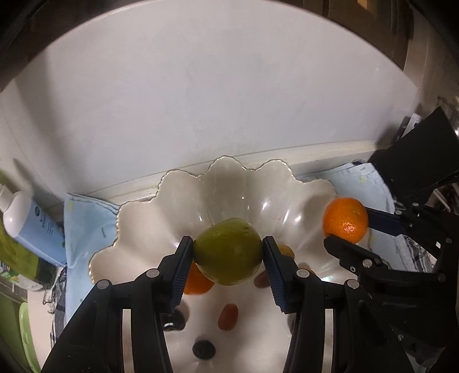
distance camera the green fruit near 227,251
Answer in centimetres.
Roughly 9.8 centimetres from the viewpoint.
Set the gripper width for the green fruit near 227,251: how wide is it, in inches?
Best guess: 1.7 inches.
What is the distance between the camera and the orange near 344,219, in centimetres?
About 11.8 centimetres.
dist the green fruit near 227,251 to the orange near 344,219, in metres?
My estimate is 0.097 metres.
